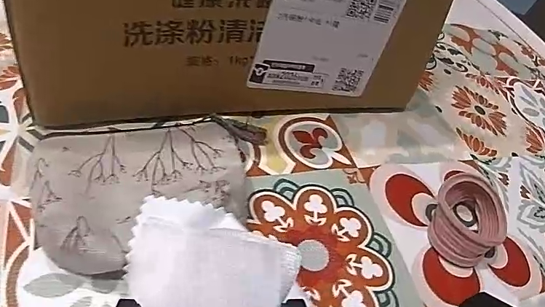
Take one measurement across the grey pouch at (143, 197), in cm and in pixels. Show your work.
Physical size ≈ 9.0 cm
Endpoints: (31, 204), (248, 191)
Size in pixels = √((248 - 31)² + (204 - 191)²) = 217 px
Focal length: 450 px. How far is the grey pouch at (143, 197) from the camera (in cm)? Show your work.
Depth = focal length · physical size / size in pixels = 450 · 9.0 / 217 = 18.7 cm
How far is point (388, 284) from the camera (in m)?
0.19
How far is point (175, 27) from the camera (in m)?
0.19
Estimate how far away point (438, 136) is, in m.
0.26
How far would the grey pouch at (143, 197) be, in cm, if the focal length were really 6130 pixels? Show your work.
Depth = focal length · physical size / size in pixels = 6130 · 9.0 / 217 = 254.2 cm
